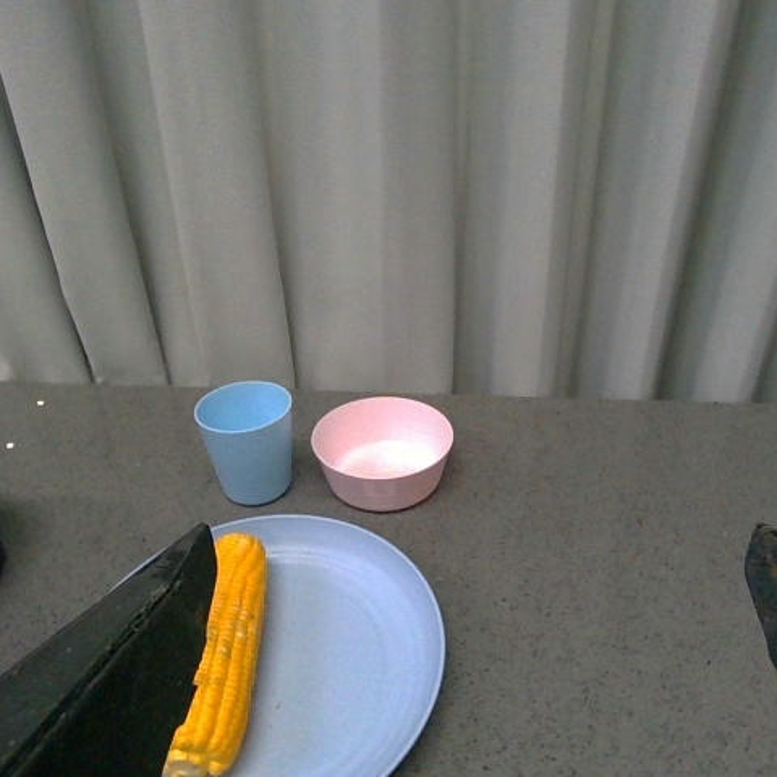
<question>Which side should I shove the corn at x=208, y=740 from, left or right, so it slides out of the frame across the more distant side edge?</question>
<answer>left</answer>
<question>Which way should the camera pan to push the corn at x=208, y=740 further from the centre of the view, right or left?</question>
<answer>right</answer>
